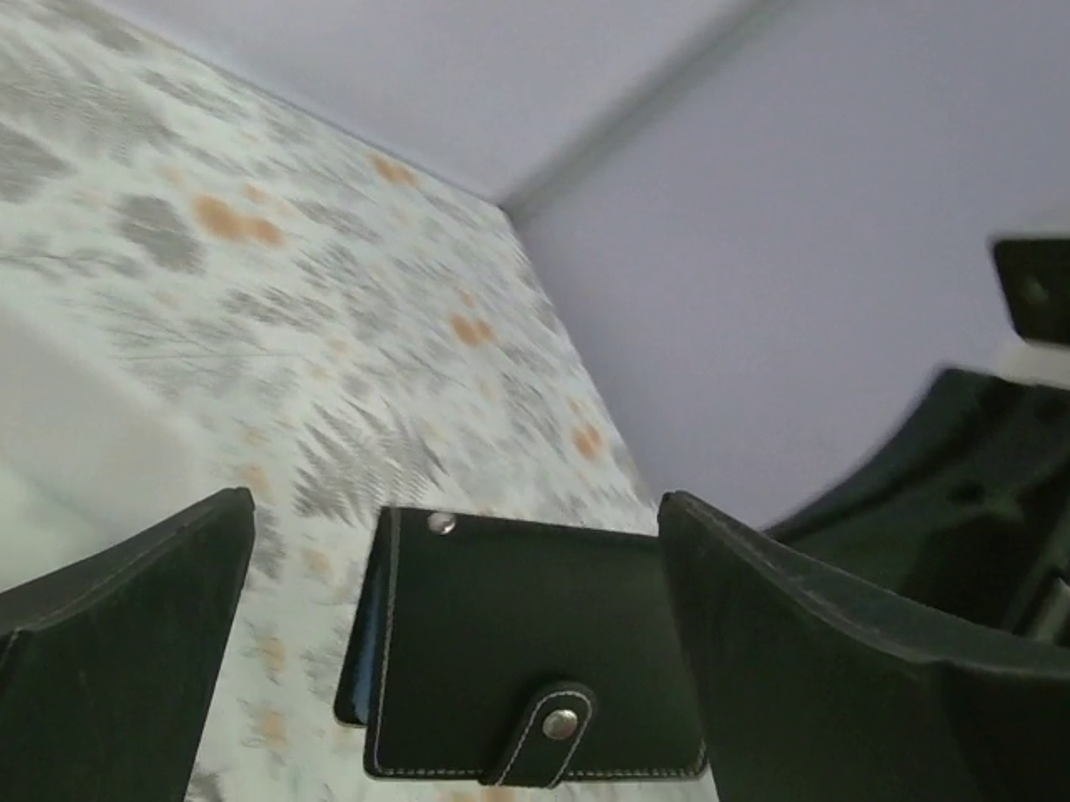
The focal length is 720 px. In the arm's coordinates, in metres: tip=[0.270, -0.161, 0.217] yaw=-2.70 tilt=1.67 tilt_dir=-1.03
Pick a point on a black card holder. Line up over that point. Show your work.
Black card holder: at (514, 685)
Spot straight below the gripper: (32, 778)
Offset right in the picture ≈ 0.064 m
Offset up in the picture ≈ -0.004 m
Picture right, in the arm's axes = (cos(yaw), sin(yaw)) = (cos(-2.70), sin(-2.70)) = (-0.904, -0.427)
Picture up, in the arm's axes = (-sin(yaw), cos(yaw)) = (0.427, -0.904)
Move = offset right · picture right + offset up · picture up = 0.064 · (-0.904, -0.427) + (-0.004) · (0.427, -0.904) = (-0.060, -0.024) m
Target = tip + move = (0.270, -0.161) + (-0.060, -0.024) = (0.210, -0.185) m
Length of the move = √((-0.060)² + (-0.024)²) = 0.065 m
Lined up already (within 0.02 m)? 0.065 ≥ 0.02, so no
